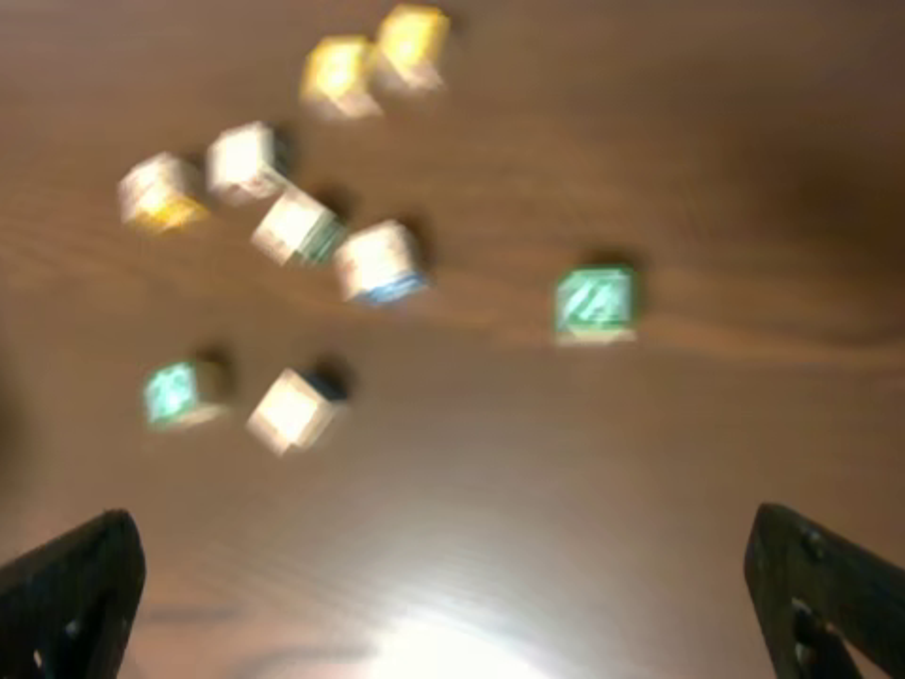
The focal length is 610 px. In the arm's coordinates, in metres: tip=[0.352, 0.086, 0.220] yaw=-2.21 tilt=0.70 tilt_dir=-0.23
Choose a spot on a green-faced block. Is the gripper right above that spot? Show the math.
Green-faced block: at (594, 298)
Where the gripper would land: (578, 495)
Error right in the image ≈ 0.015 m
Error up in the image ≈ 0.092 m
Image right, in the arm's axes = (cos(yaw), sin(yaw)) = (cos(-2.21), sin(-2.21)) = (-0.597, -0.803)
Image up, in the arm's axes = (-sin(yaw), cos(yaw)) = (0.803, -0.597)
Move = error right * image right + error up * image up = 0.015 * (-0.597, -0.803) + 0.092 * (0.803, -0.597) = (0.065, -0.067) m
Target = tip + move = (0.352, 0.086) + (0.065, -0.067) = (0.417, 0.019) m
Length of the move = sqrt(0.065^2 + (-0.067)^2) = 0.093 m
Lined up (within 0.02 m)? 0.093 >= 0.02, so no
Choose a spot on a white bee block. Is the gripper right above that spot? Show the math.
White bee block: at (381, 274)
Where the gripper would land: (578, 495)
Error right in the image ≈ -0.095 m
Error up in the image ≈ 0.114 m
Image right, in the arm's axes = (cos(yaw), sin(yaw)) = (cos(-2.21), sin(-2.21)) = (-0.597, -0.803)
Image up, in the arm's axes = (-sin(yaw), cos(yaw)) = (0.803, -0.597)
Move = error right * image right + error up * image up = -0.095 * (-0.597, -0.803) + 0.114 * (0.803, -0.597) = (0.148, 0.008) m
Target = tip + move = (0.352, 0.086) + (0.148, 0.008) = (0.500, 0.094) m
Length of the move = sqrt(0.148^2 + 0.008^2) = 0.148 m
Lined up (within 0.02 m)? 0.148 >= 0.02, so no
